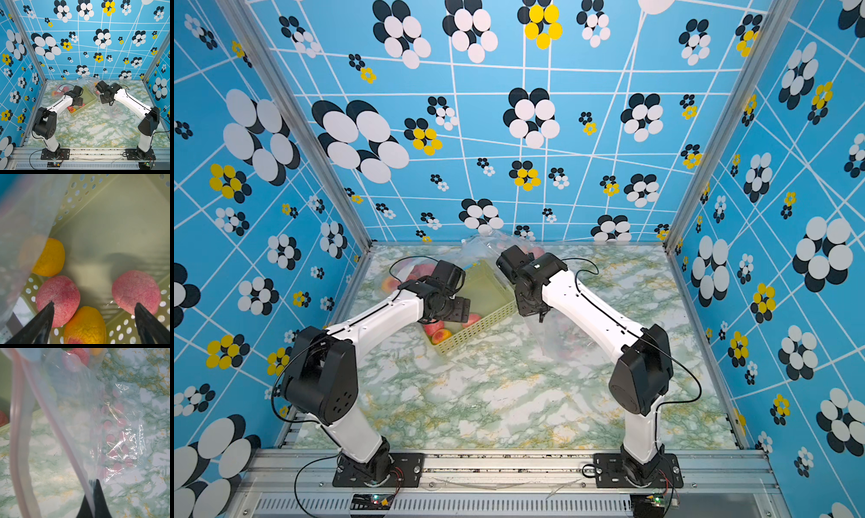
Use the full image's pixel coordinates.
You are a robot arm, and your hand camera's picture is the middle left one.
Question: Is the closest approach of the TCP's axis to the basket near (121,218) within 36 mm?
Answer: no

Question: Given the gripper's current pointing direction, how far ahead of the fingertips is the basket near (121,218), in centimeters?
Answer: 12.4

